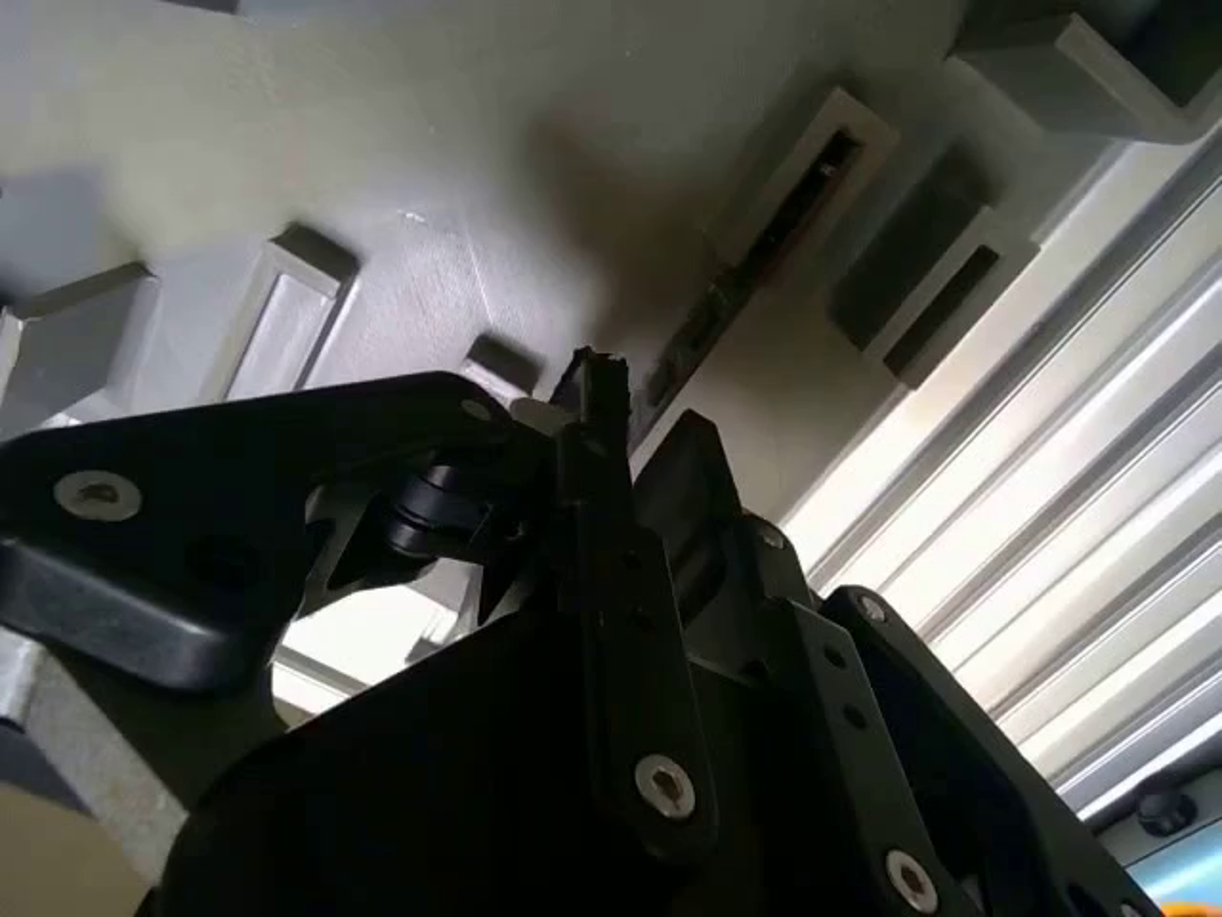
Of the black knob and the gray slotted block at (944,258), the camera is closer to the gray slotted block.
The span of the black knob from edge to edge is 1.6 cm.
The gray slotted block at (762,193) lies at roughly 14.2 cm from the camera.
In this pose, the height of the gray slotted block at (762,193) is 2.5 cm.
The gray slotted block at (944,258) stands 2.6 cm high.
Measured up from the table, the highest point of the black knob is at 2.1 cm.
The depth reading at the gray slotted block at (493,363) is 17.5 cm.
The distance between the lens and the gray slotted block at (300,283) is 16.2 cm.
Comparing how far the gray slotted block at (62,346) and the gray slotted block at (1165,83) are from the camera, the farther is the gray slotted block at (62,346).
